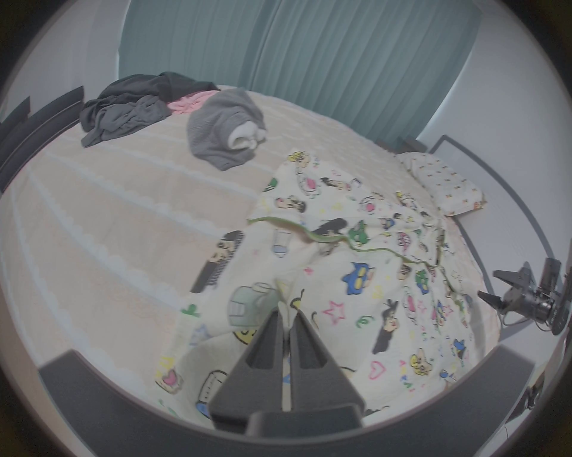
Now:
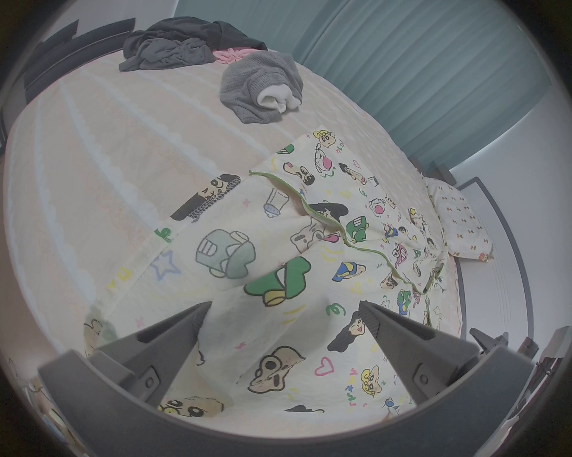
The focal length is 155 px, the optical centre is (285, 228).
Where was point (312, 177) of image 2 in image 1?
[303, 203]
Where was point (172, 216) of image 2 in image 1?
[191, 290]
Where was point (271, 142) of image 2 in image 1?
[254, 182]
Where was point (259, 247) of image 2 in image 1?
[282, 290]
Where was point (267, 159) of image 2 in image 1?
[258, 201]
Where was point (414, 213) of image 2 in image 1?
[401, 195]
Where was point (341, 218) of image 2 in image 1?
[342, 230]
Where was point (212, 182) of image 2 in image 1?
[218, 245]
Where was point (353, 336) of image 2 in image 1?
[390, 332]
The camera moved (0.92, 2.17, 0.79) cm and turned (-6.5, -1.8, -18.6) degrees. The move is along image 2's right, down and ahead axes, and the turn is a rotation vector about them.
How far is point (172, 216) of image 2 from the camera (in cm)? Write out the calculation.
Same point in image 1: (191, 290)
Lens distortion: too large to triangulate
Depth by eye ≈ 11.0 cm
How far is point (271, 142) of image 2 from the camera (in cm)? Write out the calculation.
Same point in image 1: (254, 182)
Lens distortion: too large to triangulate
Depth by eye ≈ 21.0 cm
